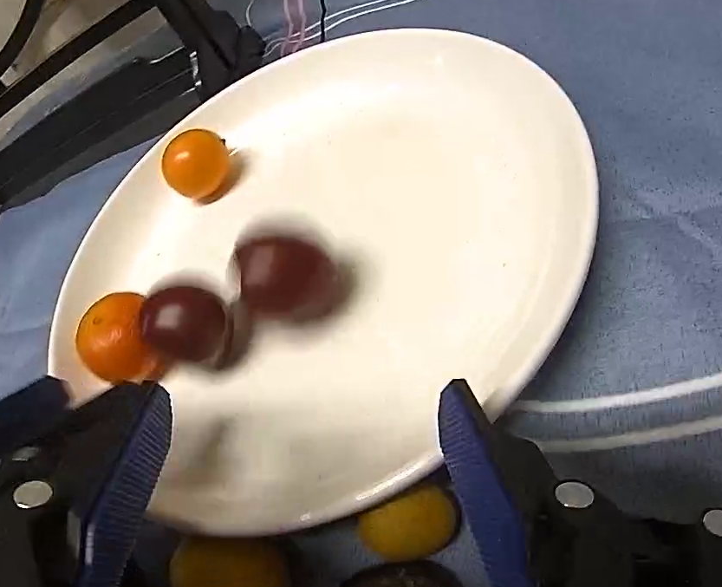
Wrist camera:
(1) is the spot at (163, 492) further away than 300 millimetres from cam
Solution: no
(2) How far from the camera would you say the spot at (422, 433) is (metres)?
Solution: 0.159
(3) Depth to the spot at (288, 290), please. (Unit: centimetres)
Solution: 18.7
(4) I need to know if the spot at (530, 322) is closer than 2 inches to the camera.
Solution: no
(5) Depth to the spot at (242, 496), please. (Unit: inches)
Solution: 6.7
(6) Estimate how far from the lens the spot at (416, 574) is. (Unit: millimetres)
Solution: 135
